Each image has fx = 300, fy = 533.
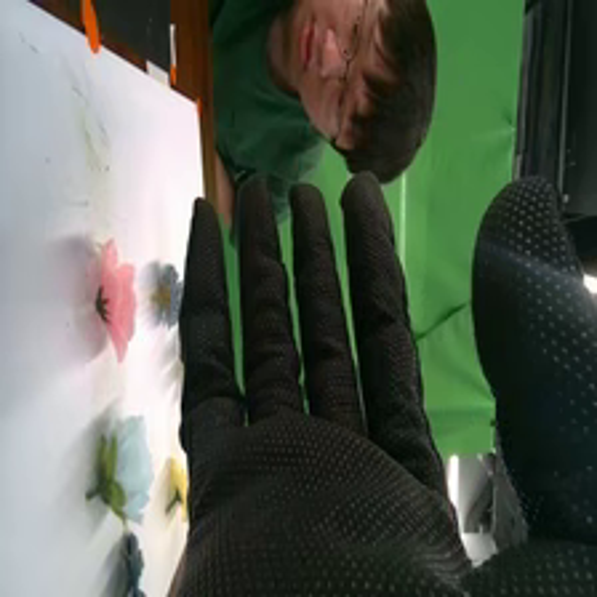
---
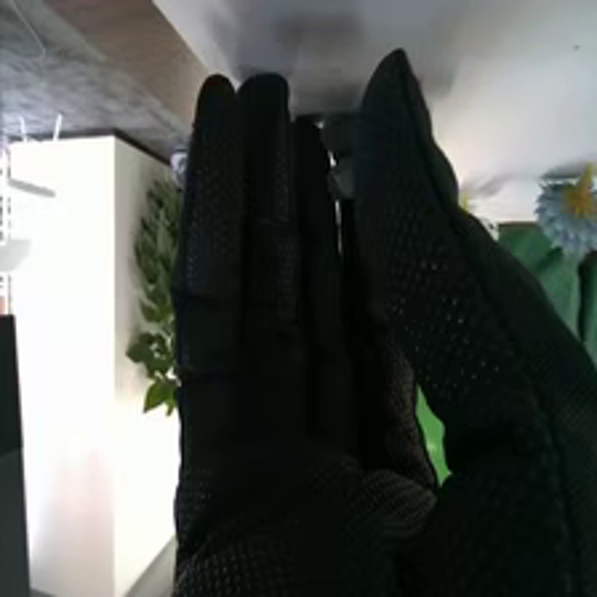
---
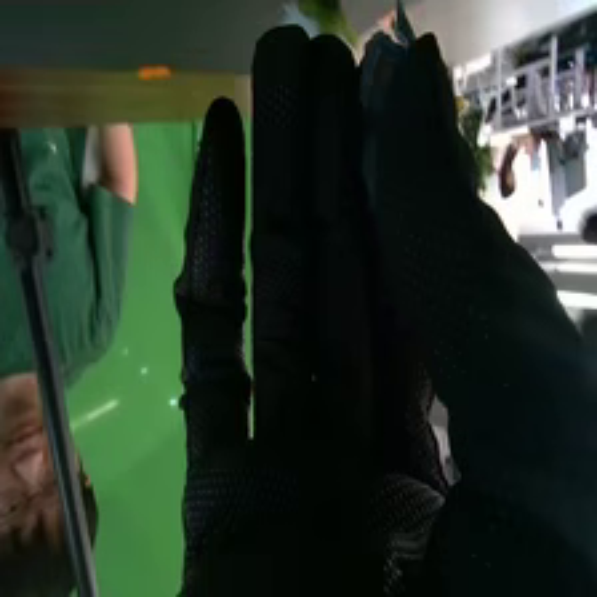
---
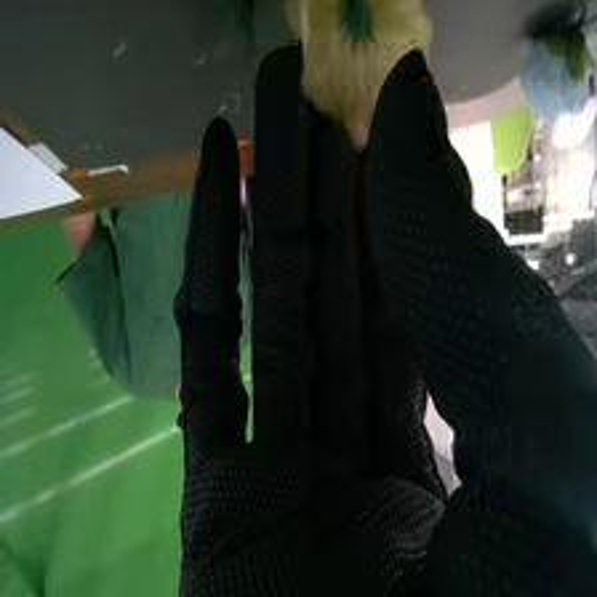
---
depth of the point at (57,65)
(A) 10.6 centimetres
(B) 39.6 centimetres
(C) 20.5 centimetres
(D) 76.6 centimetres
(A)
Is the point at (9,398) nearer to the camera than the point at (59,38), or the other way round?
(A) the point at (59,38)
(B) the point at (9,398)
(A)
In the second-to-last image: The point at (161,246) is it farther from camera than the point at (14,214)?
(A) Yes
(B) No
(A)
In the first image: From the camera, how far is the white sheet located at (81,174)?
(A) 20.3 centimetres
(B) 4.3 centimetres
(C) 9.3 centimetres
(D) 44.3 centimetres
(A)
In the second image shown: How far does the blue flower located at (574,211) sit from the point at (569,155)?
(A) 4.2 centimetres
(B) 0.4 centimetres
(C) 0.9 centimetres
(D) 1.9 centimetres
(A)
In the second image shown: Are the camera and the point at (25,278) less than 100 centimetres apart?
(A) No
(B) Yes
(A)
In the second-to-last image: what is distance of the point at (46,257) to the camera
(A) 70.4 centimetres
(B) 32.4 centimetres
(B)
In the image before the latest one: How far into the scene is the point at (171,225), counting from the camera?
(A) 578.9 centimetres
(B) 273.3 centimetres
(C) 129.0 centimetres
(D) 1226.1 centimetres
(C)
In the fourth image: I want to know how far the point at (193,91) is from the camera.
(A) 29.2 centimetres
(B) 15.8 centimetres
(B)
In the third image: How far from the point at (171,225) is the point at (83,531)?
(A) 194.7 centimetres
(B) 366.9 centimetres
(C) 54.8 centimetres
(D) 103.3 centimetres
(D)
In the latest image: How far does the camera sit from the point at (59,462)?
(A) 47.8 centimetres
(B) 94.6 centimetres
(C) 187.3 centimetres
(B)
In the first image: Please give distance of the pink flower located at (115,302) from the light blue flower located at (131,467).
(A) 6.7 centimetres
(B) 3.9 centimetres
(A)
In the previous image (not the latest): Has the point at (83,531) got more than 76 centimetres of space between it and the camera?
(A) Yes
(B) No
(B)
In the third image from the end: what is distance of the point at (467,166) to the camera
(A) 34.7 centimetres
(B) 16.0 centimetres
(B)
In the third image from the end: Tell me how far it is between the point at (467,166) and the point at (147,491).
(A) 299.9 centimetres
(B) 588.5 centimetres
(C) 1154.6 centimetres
(A)
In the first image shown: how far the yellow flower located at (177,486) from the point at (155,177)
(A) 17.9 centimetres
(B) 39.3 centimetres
(A)
